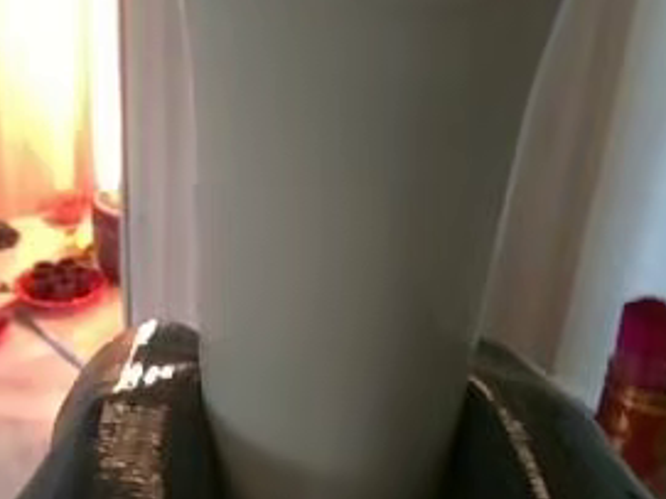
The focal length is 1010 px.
1. Where along the depth axis is the spot at [360, 190], counting from the camera? Roughly is fine.
Close to 63 mm.
2. The spot at [536, 453] to the spot at [175, 421], how far? Roughly is fine.
Best guess: 27 mm.
3. What is the depth separation between the spot at [207, 111] and the spot at [642, 340], the farther of the two? Roughly is fine.
Around 1121 mm, I think.
4. Please tell me the depth of the spot at [527, 438] as seen from the camera. Roughly is fine.
The depth is 74 mm.
5. Please give distance of the spot at [207, 111] from the spot at [642, 340]. Roughly is fine.
Around 1184 mm, point to point.
6. Range to the spot at [175, 421]? Roughly is fine.
Roughly 75 mm.
